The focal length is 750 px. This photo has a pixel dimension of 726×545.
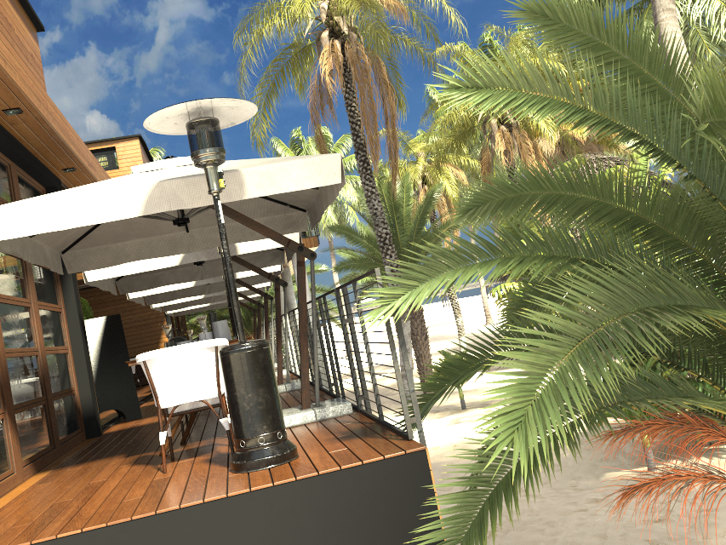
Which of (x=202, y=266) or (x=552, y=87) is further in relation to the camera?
(x=202, y=266)

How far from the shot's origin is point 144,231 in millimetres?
7126

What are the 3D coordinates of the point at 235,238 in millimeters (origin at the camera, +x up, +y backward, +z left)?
(341, -7418, 1256)

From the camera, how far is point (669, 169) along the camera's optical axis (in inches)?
496

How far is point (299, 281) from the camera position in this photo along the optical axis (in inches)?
247

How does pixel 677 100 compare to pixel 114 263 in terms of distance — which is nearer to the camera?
pixel 677 100

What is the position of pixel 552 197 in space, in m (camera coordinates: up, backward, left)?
(0.51, -5.16, -1.30)

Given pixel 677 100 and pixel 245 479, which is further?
pixel 677 100

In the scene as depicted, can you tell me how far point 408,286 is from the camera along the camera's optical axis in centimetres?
428

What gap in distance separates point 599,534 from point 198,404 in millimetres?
4186

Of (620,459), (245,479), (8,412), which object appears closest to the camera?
(245,479)

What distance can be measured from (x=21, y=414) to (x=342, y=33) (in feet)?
52.2

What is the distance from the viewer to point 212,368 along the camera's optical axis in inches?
199

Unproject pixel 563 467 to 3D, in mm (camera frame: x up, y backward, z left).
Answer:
(-2681, -10535, -2774)

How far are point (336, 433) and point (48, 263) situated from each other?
3.14 metres

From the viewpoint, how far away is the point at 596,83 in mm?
3871

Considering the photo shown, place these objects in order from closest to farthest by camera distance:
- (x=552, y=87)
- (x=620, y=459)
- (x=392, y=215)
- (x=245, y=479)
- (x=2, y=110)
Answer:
1. (x=552, y=87)
2. (x=245, y=479)
3. (x=2, y=110)
4. (x=620, y=459)
5. (x=392, y=215)

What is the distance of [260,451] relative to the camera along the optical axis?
436 centimetres

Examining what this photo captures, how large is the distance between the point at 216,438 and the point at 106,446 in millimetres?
1646

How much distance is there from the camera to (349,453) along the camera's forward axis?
4287 mm

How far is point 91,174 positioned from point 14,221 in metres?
4.21

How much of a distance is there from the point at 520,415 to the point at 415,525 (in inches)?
60.8

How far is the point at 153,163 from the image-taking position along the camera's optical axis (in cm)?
588
